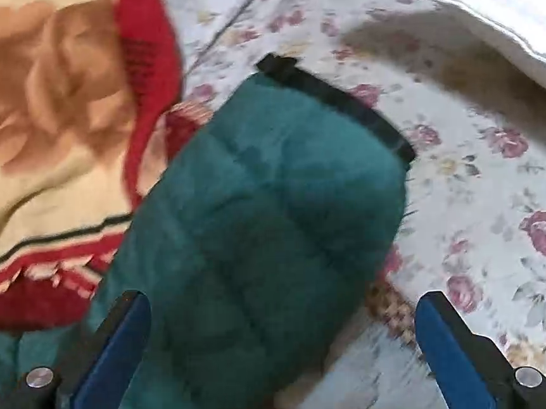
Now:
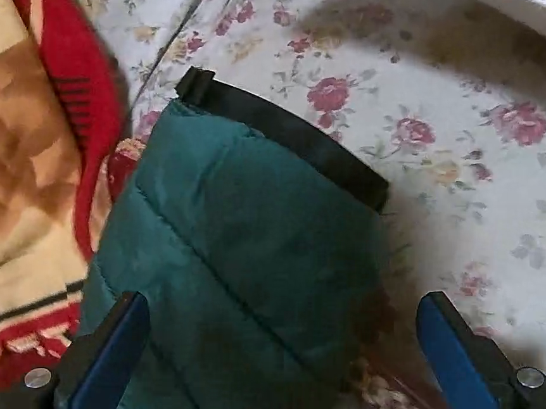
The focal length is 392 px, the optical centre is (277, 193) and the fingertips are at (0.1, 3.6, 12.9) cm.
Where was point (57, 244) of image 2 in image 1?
[98, 183]
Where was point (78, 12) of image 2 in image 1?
out of view
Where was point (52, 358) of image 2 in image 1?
[66, 291]
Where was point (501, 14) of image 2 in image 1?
[504, 60]
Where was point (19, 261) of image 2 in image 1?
[56, 193]
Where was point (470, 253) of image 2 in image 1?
[459, 224]
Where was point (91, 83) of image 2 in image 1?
[158, 49]
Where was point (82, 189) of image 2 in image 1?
[136, 137]
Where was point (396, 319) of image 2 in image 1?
[401, 263]
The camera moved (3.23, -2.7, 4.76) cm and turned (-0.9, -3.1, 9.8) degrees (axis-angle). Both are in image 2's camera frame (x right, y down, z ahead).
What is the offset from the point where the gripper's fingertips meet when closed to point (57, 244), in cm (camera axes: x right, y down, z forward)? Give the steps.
Same point in image 1: (98, 183)
Lens distortion: too large to triangulate
Depth by eye ≈ 24.6 cm
Right of the camera ≈ -15.6 cm
Down from the camera ≈ 3.7 cm
Offset = (right, down, depth) - fingertips = (-15.6, 3.7, 24.6) - (0.1, 3.6, 12.9) = (-15.7, 0.1, 11.7) cm
Is that point where the fingertips would close? no
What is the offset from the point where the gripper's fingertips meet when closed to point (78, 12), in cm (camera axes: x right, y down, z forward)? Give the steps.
Same point in image 1: out of view, so can't triangulate
Depth by eye ≈ 25.0 cm
Right of the camera ≈ -15.3 cm
Down from the camera ≈ -13.9 cm
Offset = (right, down, depth) - fingertips = (-15.3, -13.9, 25.0) - (0.1, 3.6, 12.9) = (-15.4, -17.5, 12.1) cm
Is that point where the fingertips would close? no
